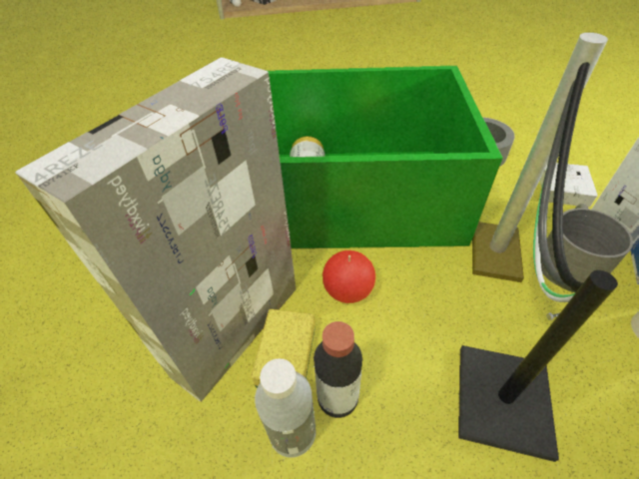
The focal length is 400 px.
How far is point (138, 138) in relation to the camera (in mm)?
280

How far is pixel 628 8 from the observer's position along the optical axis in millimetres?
1269

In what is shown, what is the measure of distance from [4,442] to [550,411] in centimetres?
62.0

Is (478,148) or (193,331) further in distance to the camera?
(478,148)

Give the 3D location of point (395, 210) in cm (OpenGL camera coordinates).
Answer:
(10.9, 4.2, -57.3)

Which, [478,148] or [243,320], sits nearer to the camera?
[243,320]

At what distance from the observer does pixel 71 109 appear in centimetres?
95.6

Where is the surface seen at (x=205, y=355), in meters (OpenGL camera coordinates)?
(-0.127, -0.129, -0.444)

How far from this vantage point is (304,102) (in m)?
0.718

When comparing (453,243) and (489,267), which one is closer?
(489,267)

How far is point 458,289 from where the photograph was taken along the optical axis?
577 millimetres

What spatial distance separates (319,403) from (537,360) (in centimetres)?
23.4

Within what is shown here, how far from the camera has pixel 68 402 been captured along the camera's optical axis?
19.11 inches

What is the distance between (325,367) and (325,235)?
0.868ft

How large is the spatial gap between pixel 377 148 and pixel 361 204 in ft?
0.871

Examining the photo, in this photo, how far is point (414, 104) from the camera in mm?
719

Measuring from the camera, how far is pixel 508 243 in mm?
612
